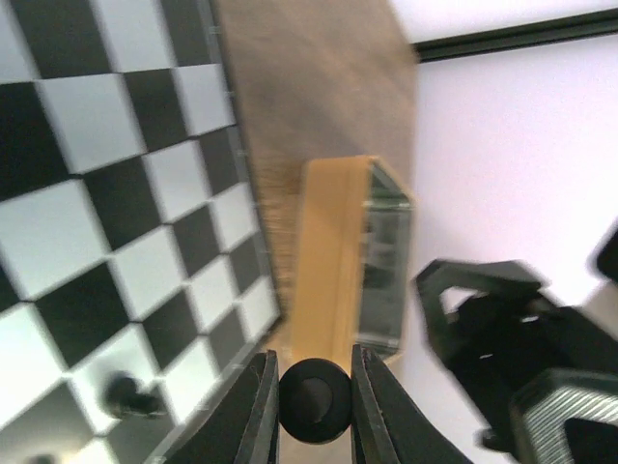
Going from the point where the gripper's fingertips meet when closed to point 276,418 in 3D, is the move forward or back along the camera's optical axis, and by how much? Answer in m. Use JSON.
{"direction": "back", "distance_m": 0.035}

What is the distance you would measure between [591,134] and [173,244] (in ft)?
2.32

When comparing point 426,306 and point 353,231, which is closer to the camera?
point 426,306

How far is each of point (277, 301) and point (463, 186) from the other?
550 millimetres

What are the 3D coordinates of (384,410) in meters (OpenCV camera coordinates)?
(0.012, 0.029, 0.063)

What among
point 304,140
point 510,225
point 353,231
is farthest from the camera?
point 510,225

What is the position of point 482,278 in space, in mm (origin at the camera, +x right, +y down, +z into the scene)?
(72, 18, 160)

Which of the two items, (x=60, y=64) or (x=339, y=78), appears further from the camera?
(x=339, y=78)

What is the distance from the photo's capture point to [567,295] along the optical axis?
628 millimetres

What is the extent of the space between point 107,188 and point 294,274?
0.19 m

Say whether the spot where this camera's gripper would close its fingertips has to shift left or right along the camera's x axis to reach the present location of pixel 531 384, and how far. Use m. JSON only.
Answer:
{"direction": "right", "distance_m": 0.061}

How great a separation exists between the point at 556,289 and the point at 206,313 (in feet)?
2.11

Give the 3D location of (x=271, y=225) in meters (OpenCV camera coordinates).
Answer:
(-0.031, -0.007, 0.283)

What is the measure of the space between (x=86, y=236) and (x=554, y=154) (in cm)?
72.0

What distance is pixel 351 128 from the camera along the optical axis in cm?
41.8

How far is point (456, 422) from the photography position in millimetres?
701

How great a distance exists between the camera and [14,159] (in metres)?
0.12

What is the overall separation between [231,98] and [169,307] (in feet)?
0.39

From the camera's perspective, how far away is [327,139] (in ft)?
1.20

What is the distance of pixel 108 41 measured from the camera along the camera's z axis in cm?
14.3

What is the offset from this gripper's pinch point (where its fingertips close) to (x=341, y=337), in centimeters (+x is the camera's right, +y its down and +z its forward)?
(2.1, 4.3, 19.1)

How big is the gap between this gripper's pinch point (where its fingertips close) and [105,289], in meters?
0.10

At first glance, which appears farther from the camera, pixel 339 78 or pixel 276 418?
pixel 339 78

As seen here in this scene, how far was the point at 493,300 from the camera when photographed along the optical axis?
18.5cm

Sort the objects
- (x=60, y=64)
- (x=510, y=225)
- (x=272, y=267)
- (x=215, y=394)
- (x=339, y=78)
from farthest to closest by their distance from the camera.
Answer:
(x=510, y=225)
(x=339, y=78)
(x=272, y=267)
(x=215, y=394)
(x=60, y=64)

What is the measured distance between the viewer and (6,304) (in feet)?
0.38

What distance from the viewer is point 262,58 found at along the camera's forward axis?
0.859 ft
